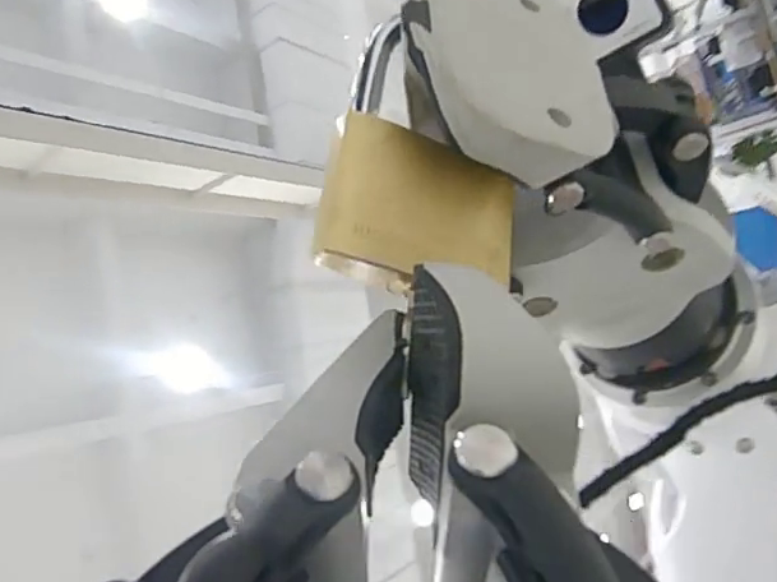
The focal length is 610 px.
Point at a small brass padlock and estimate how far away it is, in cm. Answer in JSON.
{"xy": [401, 199], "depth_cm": 13.7}
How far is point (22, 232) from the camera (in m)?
2.814
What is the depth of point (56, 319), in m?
2.862
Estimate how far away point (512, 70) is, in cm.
13.8
